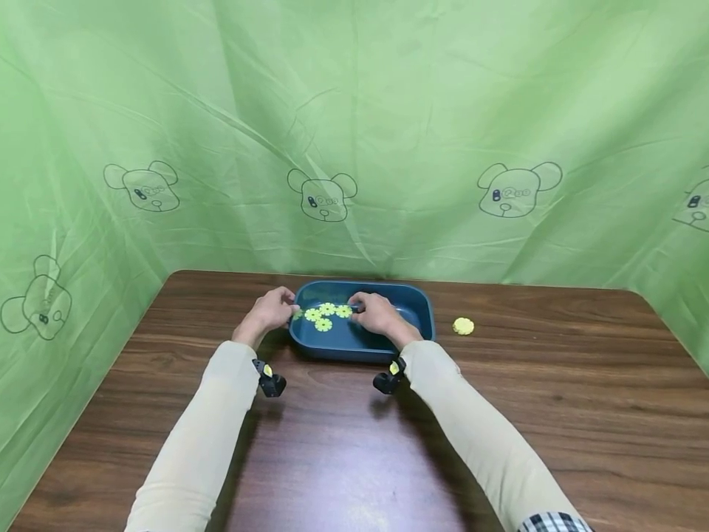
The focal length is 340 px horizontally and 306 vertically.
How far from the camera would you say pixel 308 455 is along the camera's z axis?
48.5cm

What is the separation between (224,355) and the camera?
41.4 centimetres

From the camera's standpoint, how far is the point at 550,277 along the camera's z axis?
29.18 inches

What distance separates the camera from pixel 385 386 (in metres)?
0.490

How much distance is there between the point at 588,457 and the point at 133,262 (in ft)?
2.680

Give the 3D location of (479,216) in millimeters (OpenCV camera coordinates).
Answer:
(218, -97, 633)

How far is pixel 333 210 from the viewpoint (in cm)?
61.2

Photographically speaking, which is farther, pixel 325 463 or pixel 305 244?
pixel 305 244

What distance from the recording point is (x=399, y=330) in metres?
0.521

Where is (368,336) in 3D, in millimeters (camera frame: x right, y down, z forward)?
(25, 145, 638)

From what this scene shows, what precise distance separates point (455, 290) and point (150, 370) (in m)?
0.611

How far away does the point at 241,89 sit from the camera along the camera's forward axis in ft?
1.537

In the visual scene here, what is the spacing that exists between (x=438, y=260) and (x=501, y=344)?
0.209m

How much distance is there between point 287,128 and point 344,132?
0.086 m

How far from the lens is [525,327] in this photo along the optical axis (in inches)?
26.03

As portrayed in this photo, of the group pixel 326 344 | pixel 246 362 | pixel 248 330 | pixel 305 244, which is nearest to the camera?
pixel 246 362

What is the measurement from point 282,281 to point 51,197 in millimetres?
466

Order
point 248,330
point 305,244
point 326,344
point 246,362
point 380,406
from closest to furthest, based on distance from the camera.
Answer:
1. point 246,362
2. point 248,330
3. point 380,406
4. point 326,344
5. point 305,244

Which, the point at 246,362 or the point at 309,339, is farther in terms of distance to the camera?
the point at 309,339

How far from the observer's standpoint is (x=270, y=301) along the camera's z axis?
536mm

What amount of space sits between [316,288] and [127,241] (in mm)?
388

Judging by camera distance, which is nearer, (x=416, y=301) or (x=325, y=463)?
(x=325, y=463)

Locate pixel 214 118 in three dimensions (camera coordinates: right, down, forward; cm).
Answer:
(-21.1, -24.6, 49.8)
